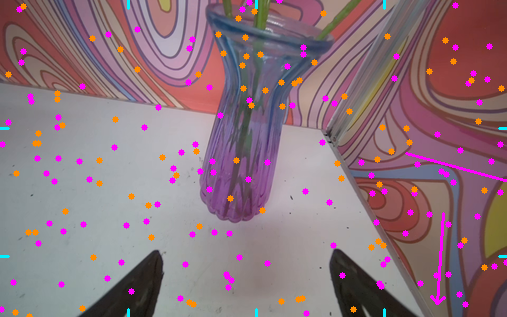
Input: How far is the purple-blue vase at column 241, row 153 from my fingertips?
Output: 11.3 cm
